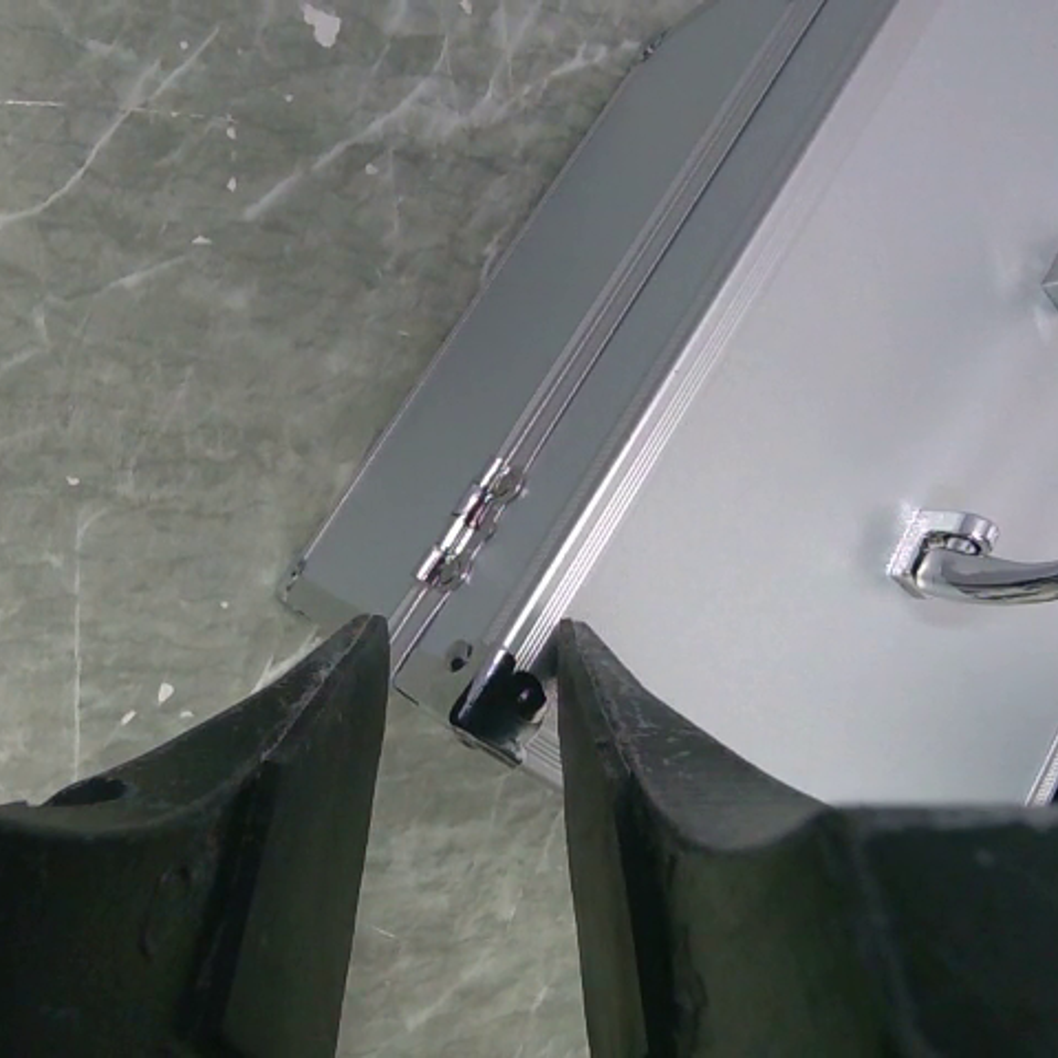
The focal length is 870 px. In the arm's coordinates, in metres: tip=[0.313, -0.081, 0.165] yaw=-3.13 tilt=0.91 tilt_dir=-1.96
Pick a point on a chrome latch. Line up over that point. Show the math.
Chrome latch: pixel (446, 567)
Where the gripper would land: (511, 643)
Offset right in the picture ≈ -0.002 m
Offset up in the picture ≈ 0.011 m
Picture right, in the arm's axes = (cos(yaw), sin(yaw)) = (cos(-3.13), sin(-3.13)) = (-1.000, -0.012)
Picture up, in the arm's axes = (-sin(yaw), cos(yaw)) = (0.012, -1.000)
Move = offset right × picture right + offset up × picture up = -0.002 × (-1.000, -0.012) + 0.011 × (0.012, -1.000) = (0.002, -0.011) m
Goal = tip + move = (0.313, -0.081) + (0.002, -0.011) = (0.315, -0.092) m
Length of the move = √(0.002² + (-0.011)²) = 0.011 m
Lined up already (within 0.02 m)? 0.011 < 0.02, so yes
